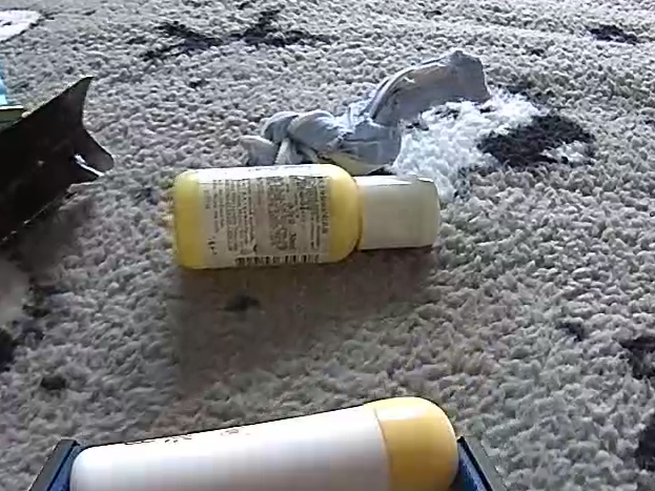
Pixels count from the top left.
In physical terms, which is narrower: the yellow cap at (417,436) or the bottle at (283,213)?
The yellow cap.
Toward the lid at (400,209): must the bottle shift left or right in the frame?
Right.
If the lid stays put, does the yellow cap at (417,436) need a nudge closer to the camera or farther from the camera to meet it?
Farther.
To be at the bottle, must the yellow cap at (417,436) go farther from the camera or closer to it?
Farther.
quick depth q: does the light blue cloth at (365,138) need to go farther from the cam or closer to the cam to get to the yellow cap at (417,436)?
Closer.
Relative to the light blue cloth at (365,138), is the bottle up or down in the image?
Down.
What horizontal direction, left or right, takes the bottle to the yellow cap at (417,436) in this picture?
Right.
If the robot picked up the yellow cap at (417,436) and carried it over to the lid, would it move up or down in the image?
Up.
